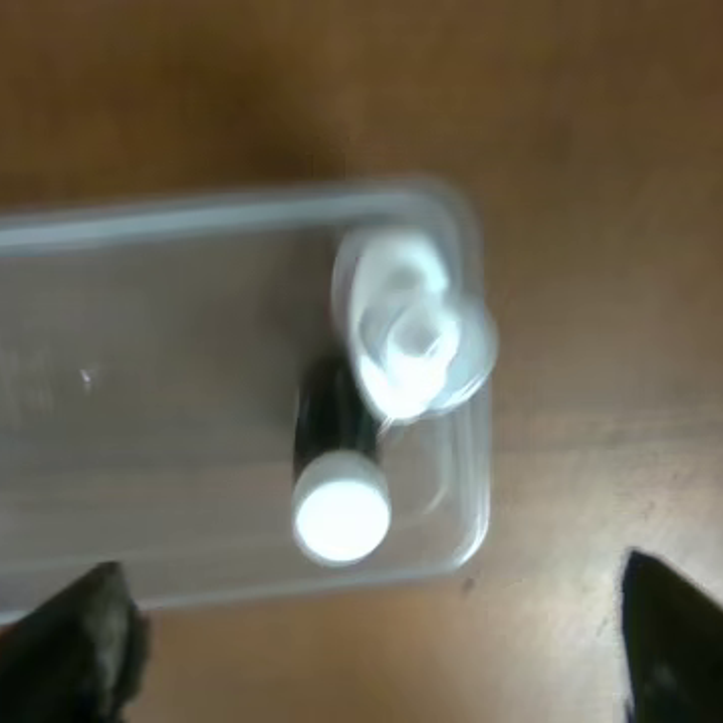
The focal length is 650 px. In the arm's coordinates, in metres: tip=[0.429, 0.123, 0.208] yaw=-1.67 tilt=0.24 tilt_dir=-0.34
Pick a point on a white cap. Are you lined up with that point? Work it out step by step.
White cap: pixel (340, 493)
Spot straight below the gripper: (326, 343)
Gap right in the image ≈ 0.003 m
Gap up in the image ≈ -0.027 m
Image right, in the arm's axes = (cos(yaw), sin(yaw)) = (cos(-1.67), sin(-1.67)) = (-0.099, -0.995)
Image up, in the arm's axes = (-sin(yaw), cos(yaw)) = (0.995, -0.099)
Move = gap right × image right + gap up × image up = 0.003 × (-0.099, -0.995) + (-0.027) × (0.995, -0.099) = (-0.027, 0.000) m
Target = tip + move = (0.429, 0.123) + (-0.027, 0.000) = (0.402, 0.123) m
Distance to move = √((-0.027)² + 0.000²) = 0.027 m
Lined up (within 0.02 m)? 0.027 ≥ 0.02, so no
